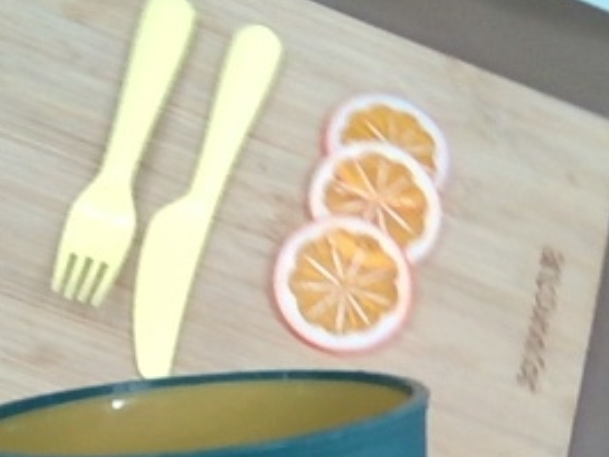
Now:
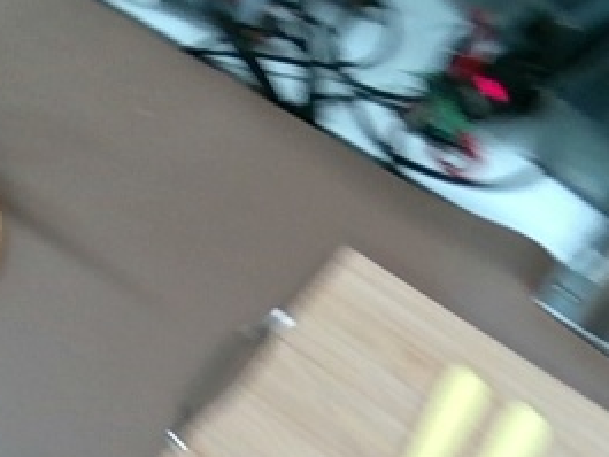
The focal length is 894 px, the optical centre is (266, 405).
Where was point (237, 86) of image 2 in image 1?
out of view
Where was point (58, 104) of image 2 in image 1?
out of view
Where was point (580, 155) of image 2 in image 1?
out of view
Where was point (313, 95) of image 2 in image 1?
out of view
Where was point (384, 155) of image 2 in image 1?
out of view
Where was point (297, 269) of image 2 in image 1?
out of view
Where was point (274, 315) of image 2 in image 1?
out of view
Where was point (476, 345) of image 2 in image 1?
out of view
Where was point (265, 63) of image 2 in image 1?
out of view
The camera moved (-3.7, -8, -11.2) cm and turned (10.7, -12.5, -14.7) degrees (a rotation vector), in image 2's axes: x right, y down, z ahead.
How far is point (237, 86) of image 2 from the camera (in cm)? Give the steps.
Match in image 1: out of view, so can't triangulate
Depth by eye: about 64.9 cm
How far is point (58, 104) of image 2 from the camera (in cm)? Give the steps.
Match in image 1: out of view, so can't triangulate
Depth by eye: about 62.6 cm
